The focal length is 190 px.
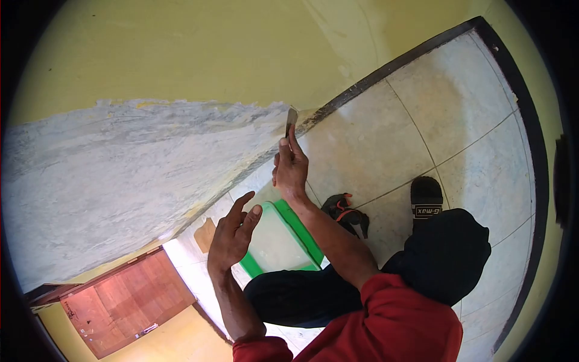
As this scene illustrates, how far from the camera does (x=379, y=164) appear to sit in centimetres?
48.8

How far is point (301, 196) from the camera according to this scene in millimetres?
353

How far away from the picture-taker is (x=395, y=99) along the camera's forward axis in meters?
0.415

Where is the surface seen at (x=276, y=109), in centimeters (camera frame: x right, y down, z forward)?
(-1.7, -13.2, 31.9)

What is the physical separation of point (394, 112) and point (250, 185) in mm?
605

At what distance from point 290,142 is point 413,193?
376 millimetres

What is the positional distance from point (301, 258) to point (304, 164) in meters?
0.450

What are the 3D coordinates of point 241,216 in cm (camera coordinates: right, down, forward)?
(-7.6, 5.9, 30.5)

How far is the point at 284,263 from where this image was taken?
704 millimetres

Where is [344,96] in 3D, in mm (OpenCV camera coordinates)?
(155, -226, 438)

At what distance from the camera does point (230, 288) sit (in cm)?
26.9

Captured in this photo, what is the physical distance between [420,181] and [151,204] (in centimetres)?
70.8

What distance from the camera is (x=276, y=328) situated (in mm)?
1030

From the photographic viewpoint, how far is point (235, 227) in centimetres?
27.8

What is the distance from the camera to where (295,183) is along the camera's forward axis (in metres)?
0.349

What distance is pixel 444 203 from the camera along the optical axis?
38.3 cm

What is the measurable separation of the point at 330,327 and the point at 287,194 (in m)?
0.267
